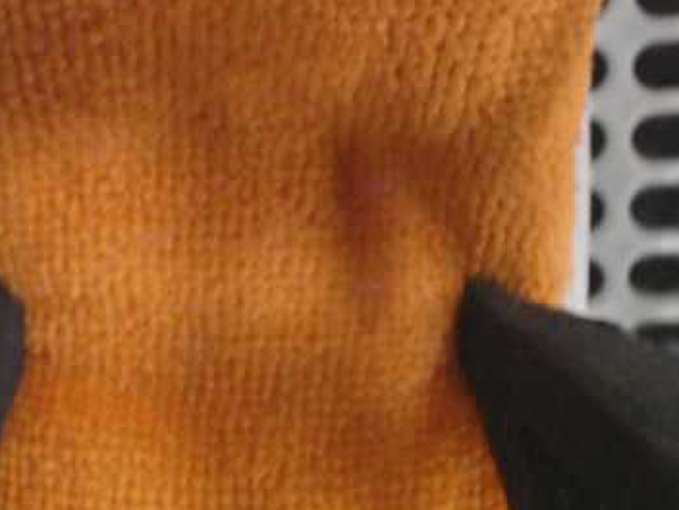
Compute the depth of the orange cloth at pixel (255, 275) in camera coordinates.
15.4 centimeters.
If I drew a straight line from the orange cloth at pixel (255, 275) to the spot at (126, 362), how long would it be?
2.0 centimeters.
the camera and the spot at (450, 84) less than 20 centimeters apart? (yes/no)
Yes.
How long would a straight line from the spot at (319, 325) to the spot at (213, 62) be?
3.6 centimeters.
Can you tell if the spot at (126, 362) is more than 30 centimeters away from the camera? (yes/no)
No.
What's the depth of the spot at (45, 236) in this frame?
15.0 centimeters.
